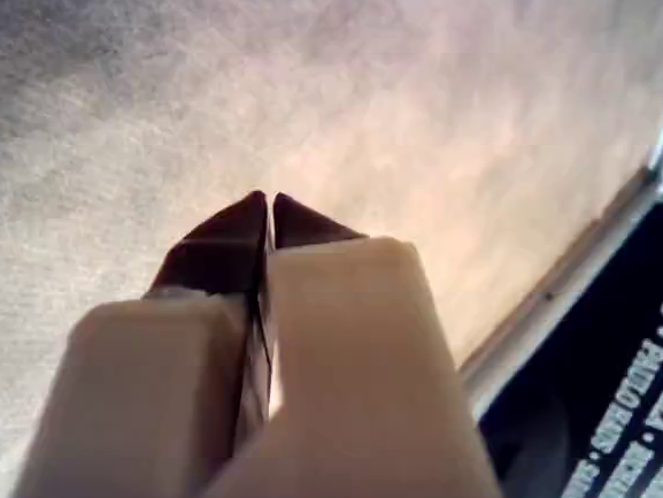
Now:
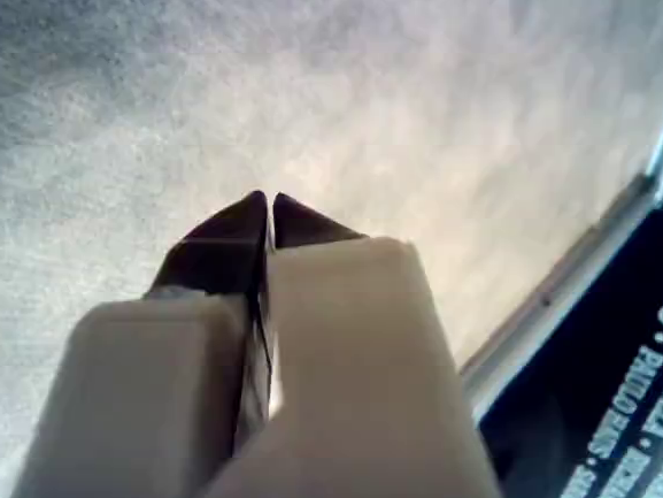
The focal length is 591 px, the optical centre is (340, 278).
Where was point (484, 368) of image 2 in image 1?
[486, 363]
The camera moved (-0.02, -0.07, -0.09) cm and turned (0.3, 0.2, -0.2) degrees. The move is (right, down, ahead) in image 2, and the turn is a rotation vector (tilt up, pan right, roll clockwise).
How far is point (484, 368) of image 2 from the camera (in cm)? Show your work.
Same point in image 1: (486, 363)
Lens distortion: small
Corrected for the turn = (486, 363) rotated by (-0.3, -0.2, 0.2) degrees = (484, 367)
Shift in y = 367 − 368 = -1 px, too small to triangulate
Depth by eye ≈ 33.5 cm
